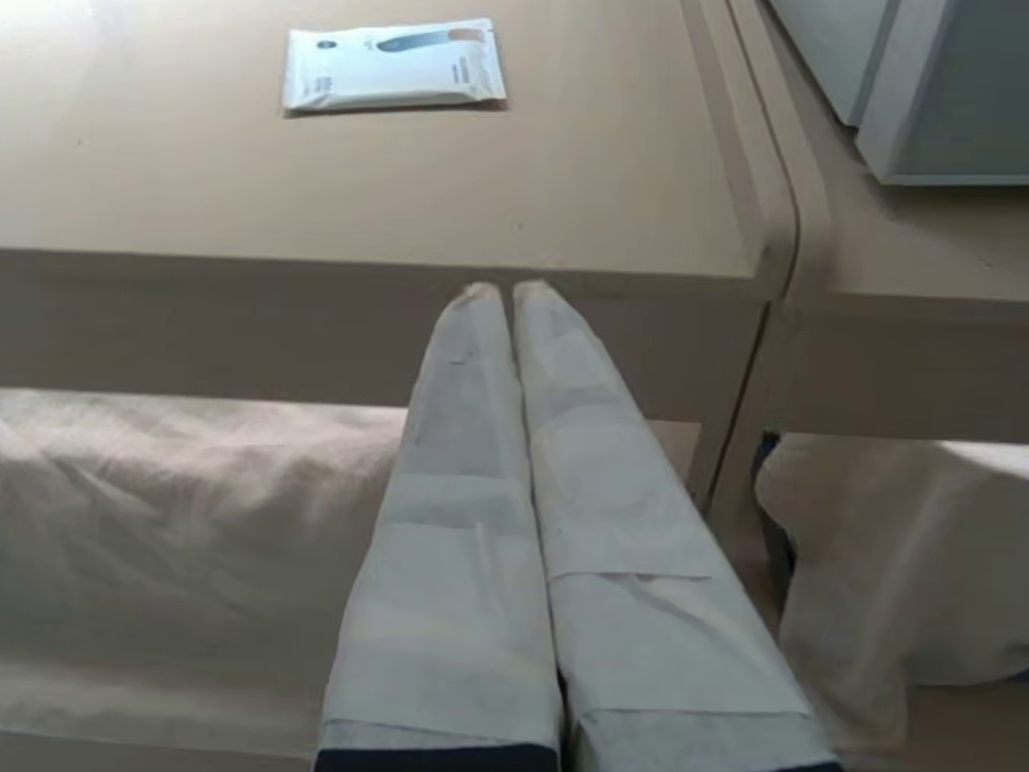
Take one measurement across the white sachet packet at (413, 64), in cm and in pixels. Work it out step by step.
Real size ~ 12.3 cm
Opposite edges: (286, 72), (498, 60)
Size in pixels = sqrt((498 - 286)**2 + (72 - 60)**2) = 212 px
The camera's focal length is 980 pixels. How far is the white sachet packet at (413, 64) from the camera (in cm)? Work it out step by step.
Depth = focal length * real size / size in pixels = 980 * 12.3 / 212 = 56.9 cm
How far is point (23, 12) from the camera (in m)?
0.640
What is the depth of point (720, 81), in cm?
51.1
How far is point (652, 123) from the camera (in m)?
0.524
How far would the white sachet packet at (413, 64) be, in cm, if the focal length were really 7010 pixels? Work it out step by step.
Depth = focal length * real size / size in pixels = 7010 * 12.3 / 212 = 406.7 cm
